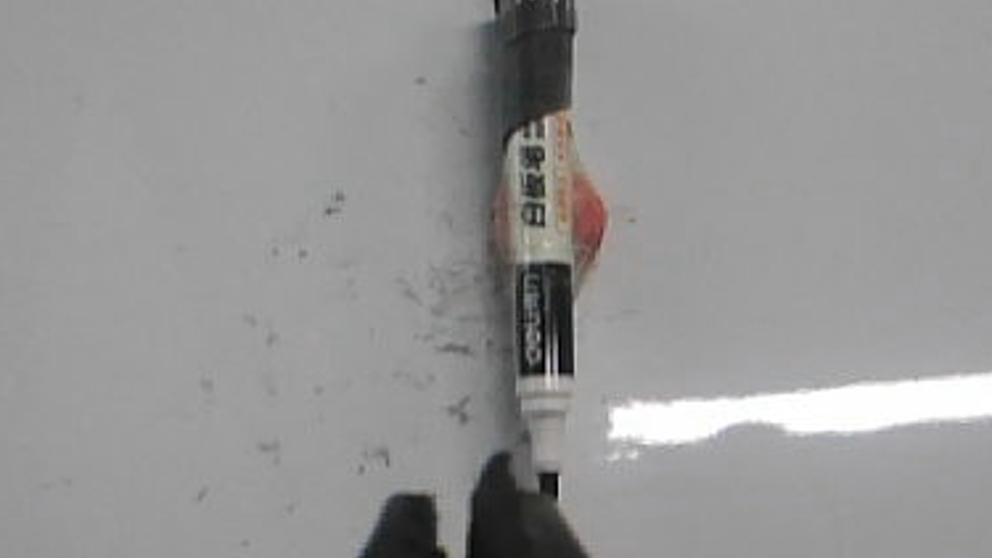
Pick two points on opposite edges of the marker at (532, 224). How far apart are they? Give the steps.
Real span ≈ 1.9 cm
Edge pixels: (498, 225), (572, 224)
Span in the image = √((572 - 498)² + (225 - 224)²) = 74 px
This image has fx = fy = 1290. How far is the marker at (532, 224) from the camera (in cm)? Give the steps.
Depth = focal length · real span / span in the image = 1290 · 1.9 / 74 = 33.1 cm
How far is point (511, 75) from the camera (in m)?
0.331
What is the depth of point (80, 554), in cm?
33.8
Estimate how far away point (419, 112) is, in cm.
35.4
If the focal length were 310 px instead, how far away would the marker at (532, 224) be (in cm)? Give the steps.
Depth = focal length · real span / span in the image = 310 · 1.9 / 74 = 8.0 cm
